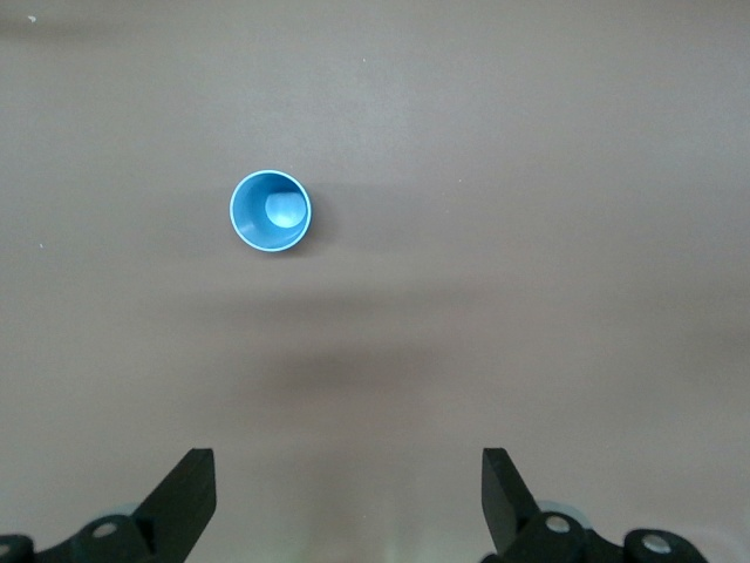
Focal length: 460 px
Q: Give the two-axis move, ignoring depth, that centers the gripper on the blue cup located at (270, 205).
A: left: 11.9 centimeters / up: 12.4 centimeters
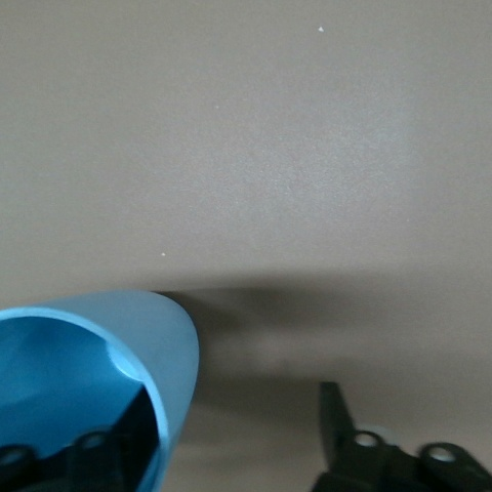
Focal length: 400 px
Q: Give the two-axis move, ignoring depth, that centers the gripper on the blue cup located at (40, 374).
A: left: 8.6 centimeters / up: 0.8 centimeters
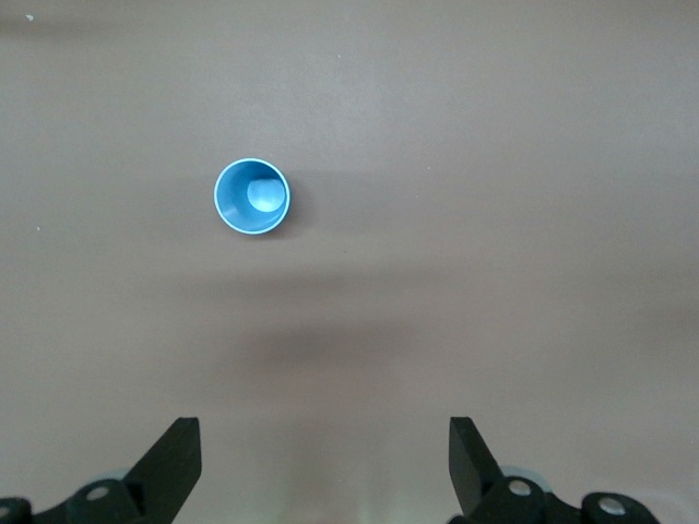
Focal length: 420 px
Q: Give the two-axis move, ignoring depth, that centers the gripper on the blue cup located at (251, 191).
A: left: 11.9 centimeters / up: 12.5 centimeters
